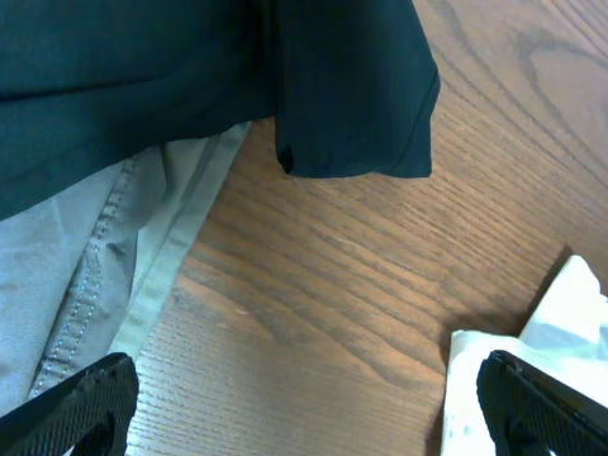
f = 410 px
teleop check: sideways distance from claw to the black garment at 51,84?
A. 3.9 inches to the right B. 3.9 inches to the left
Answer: B.
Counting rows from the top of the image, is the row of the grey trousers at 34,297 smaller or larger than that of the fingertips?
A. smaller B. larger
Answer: A.
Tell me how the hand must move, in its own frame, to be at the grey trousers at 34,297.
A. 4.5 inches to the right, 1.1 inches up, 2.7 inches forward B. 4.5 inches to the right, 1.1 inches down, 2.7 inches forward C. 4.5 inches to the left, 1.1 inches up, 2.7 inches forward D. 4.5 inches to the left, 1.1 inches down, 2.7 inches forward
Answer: D.
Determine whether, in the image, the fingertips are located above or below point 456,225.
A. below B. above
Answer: A.
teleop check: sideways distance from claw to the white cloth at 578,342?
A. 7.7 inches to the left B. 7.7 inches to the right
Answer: B.
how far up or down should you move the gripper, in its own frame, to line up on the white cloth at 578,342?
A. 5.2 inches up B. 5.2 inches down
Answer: B.
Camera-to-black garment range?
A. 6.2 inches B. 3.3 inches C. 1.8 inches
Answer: A.
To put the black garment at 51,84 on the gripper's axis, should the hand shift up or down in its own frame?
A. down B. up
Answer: B.
